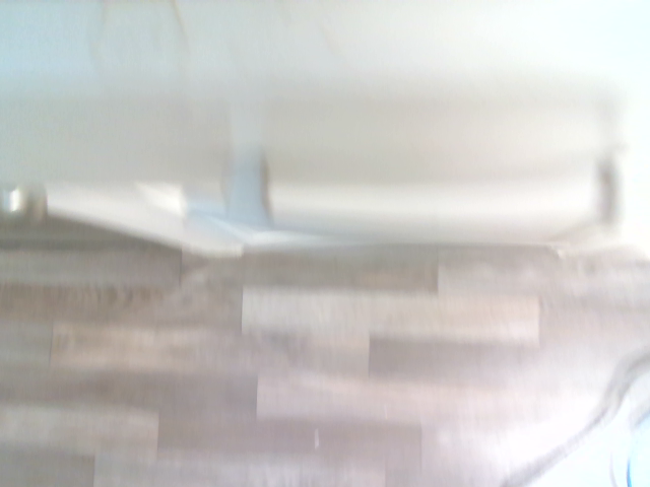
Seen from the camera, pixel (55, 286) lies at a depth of 38.7 inches.
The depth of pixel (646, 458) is 35.4 inches.
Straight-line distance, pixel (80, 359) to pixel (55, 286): 4.8 inches.
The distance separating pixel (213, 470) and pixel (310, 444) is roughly 6.0 inches.
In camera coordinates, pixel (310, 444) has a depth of 36.9 inches.
